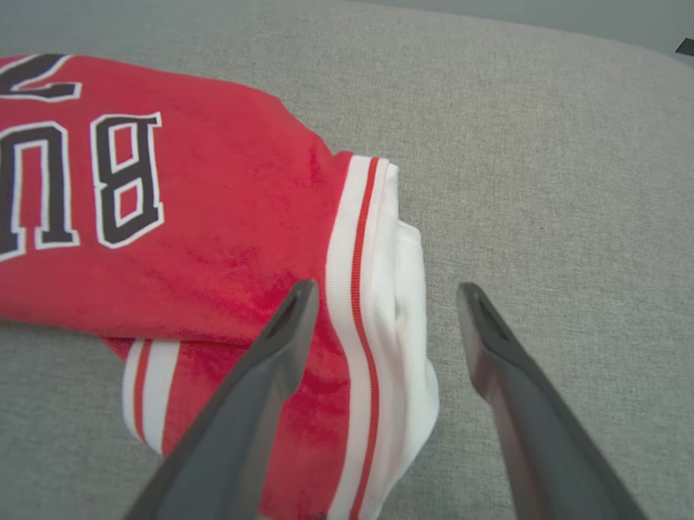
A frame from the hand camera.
**how far between the surface at x=367, y=212 and the garment at x=165, y=232
Roughly is fine.**
0.08m

**Is the surface at x=373, y=411 at less than 0.07m from the camera? (Y/N)**
N

**Check which of the surface at x=173, y=133 and the surface at x=637, y=95 is farther from the camera.**
The surface at x=637, y=95

**Tell me whether the surface at x=369, y=35 is closer to the camera than the garment at x=165, y=232. (Y/N)**
N

**Let me know the depth of the surface at x=288, y=193. Roughly is fine.**
0.16m

**Quick one: depth of the surface at x=283, y=126? Roughly is fine.**
0.18m

**what's the real distance the surface at x=283, y=126 to the surface at x=288, y=193
Roughly is fine.**
0.04m

